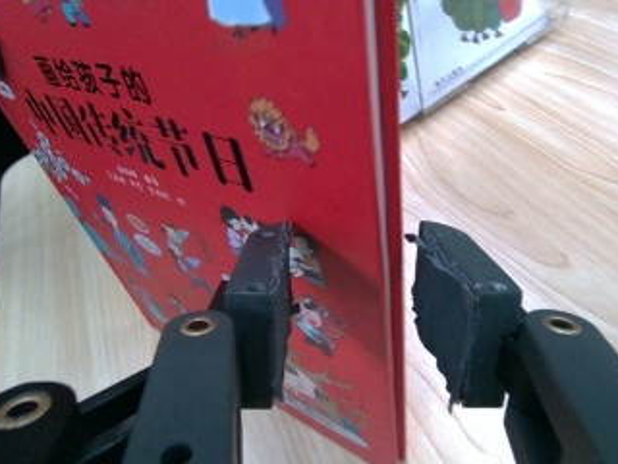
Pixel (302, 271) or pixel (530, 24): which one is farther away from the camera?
pixel (530, 24)
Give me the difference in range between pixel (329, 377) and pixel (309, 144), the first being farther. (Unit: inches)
3.1
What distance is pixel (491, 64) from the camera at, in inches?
12.7
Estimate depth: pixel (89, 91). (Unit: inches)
5.0
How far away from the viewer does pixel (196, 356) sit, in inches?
2.4
